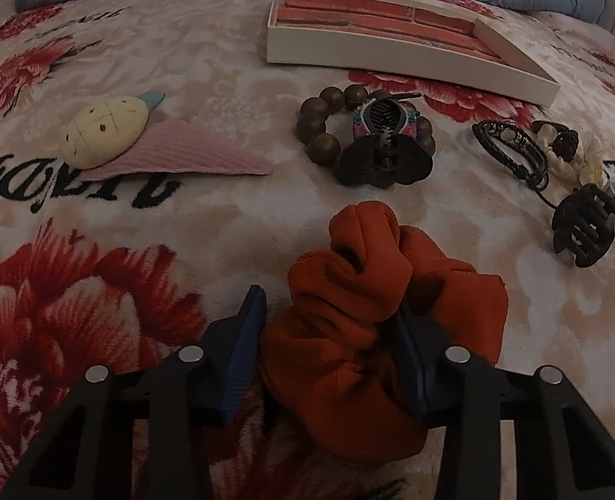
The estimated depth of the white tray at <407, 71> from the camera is 26.2 cm.
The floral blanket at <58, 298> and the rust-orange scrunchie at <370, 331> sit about 13.4 cm from each other.
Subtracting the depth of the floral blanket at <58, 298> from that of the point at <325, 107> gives 8.7 cm.
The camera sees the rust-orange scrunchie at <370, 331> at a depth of 10.0 cm.
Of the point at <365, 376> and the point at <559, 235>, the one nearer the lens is the point at <365, 376>.
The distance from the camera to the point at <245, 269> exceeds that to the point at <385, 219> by 2.8 cm.
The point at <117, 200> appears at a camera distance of 15.6 cm.
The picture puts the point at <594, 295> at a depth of 13.2 cm.
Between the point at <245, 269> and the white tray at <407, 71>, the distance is 24.3 cm.
